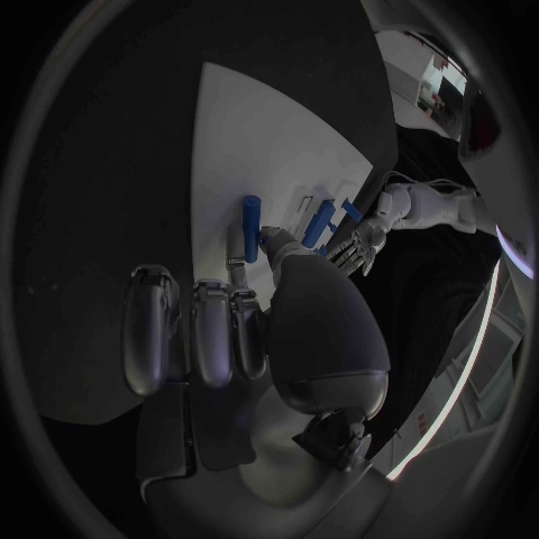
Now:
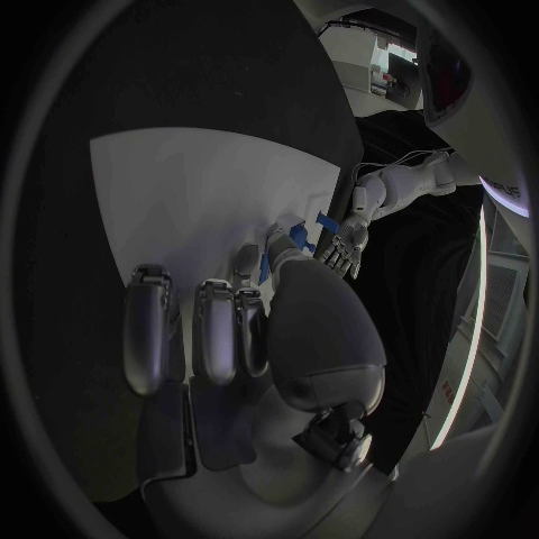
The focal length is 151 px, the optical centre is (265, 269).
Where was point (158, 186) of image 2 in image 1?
[233, 120]
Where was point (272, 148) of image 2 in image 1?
[322, 126]
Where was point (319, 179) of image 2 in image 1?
[353, 168]
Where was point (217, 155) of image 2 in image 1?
[281, 114]
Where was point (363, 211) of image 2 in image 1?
[385, 217]
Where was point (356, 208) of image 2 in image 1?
[380, 211]
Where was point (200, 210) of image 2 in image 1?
[258, 154]
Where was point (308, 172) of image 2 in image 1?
[345, 158]
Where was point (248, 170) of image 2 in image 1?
[300, 136]
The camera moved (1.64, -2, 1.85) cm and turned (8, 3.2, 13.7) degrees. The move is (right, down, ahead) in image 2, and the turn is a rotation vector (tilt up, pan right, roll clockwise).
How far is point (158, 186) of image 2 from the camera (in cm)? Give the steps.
Same point in image 1: (233, 120)
Lens distortion: too large to triangulate
Depth: about 6.2 cm
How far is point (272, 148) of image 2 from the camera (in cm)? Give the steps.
Same point in image 1: (322, 126)
Lens distortion: too large to triangulate
Depth: about 11.7 cm
